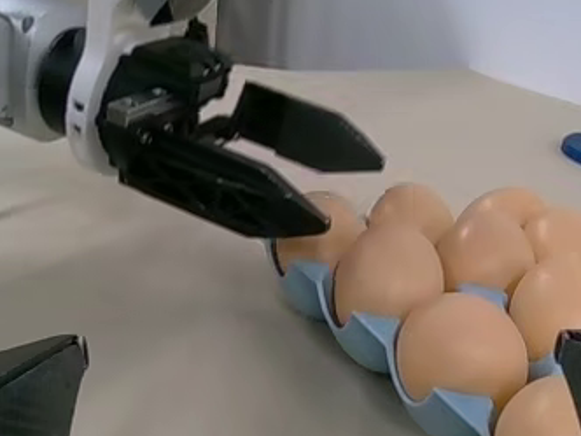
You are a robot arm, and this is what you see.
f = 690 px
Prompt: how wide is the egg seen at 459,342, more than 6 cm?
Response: No

